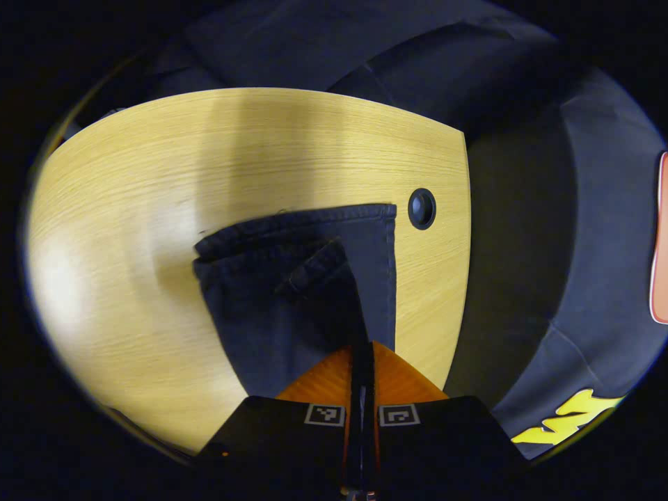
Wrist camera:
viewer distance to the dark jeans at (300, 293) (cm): 18.4
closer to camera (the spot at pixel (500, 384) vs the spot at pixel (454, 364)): spot at pixel (500, 384)
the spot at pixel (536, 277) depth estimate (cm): 21.5
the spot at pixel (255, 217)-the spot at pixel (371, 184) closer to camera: spot at pixel (255, 217)
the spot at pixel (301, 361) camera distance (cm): 18.9
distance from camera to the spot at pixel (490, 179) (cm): 26.8
